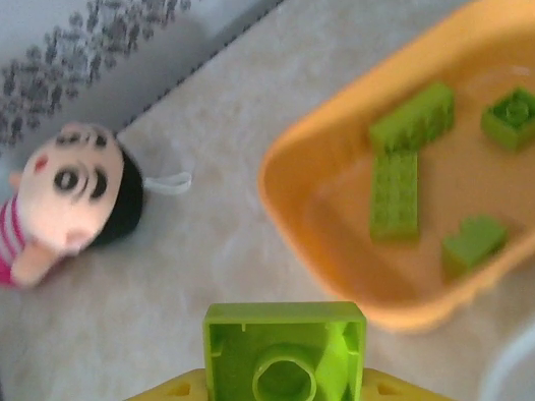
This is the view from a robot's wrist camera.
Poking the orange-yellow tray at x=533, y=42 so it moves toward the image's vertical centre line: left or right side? right
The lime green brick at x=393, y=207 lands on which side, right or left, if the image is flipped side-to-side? left
